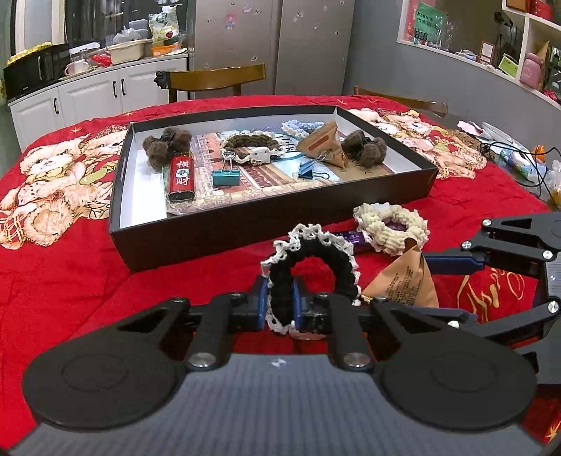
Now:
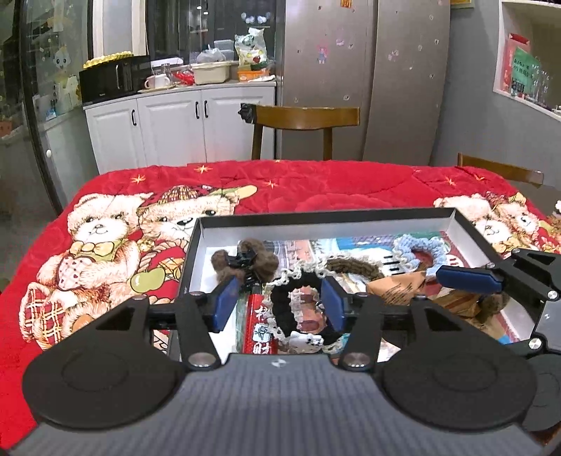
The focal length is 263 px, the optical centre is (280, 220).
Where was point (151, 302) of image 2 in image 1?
[98, 186]
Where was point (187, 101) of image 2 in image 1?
[105, 82]
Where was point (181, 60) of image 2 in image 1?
[97, 44]
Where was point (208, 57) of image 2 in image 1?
[124, 37]
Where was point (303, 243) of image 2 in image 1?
[212, 135]
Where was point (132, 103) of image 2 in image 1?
[53, 91]
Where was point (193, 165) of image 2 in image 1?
[120, 114]
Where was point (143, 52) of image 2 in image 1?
[62, 41]
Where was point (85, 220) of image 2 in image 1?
[35, 162]
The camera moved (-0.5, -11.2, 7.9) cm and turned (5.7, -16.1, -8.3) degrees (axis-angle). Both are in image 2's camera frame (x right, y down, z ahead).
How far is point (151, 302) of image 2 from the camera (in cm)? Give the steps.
Same point in image 1: (98, 186)
Lens distortion: too large to triangulate
Depth ≈ 21.4 cm
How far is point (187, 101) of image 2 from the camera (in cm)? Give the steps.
Same point in image 1: (105, 82)
Lens distortion: too large to triangulate
Depth ≈ 143.1 cm
